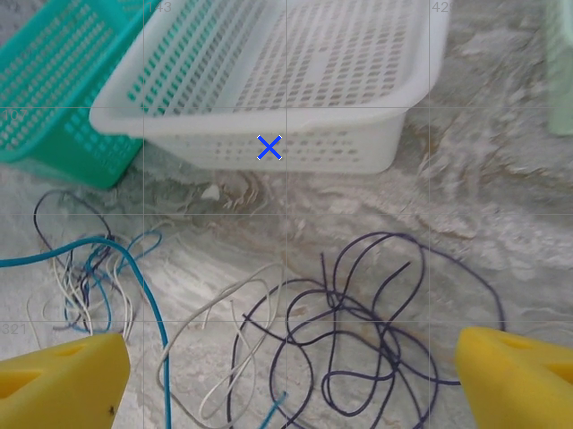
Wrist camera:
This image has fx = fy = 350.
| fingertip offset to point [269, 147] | Left by 0.014 m, up by 0.007 m, forward by 0.185 m. |
